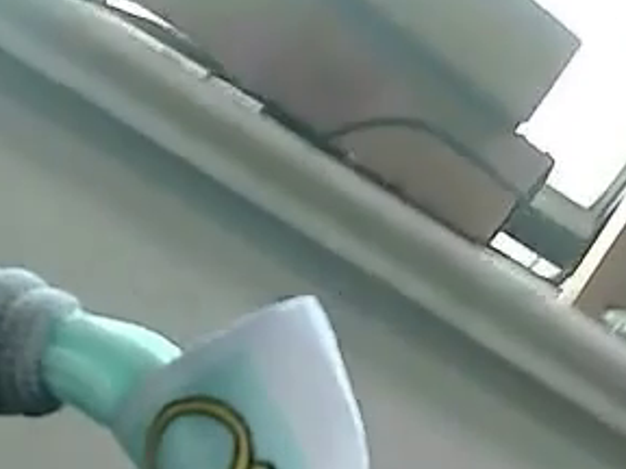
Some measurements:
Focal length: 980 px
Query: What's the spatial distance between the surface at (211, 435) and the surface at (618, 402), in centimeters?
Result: About 33.7 centimeters, straight-line.
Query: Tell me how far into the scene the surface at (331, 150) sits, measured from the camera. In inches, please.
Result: I'd say 16.6 inches.
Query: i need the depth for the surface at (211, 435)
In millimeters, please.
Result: It's roughly 103 millimeters from the lens.
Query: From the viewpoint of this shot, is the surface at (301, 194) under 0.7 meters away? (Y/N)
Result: Y
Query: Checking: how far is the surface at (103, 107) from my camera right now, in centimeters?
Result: About 39.3 centimeters.
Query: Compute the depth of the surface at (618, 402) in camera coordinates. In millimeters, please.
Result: The camera is 406 millimeters from the surface at (618, 402).
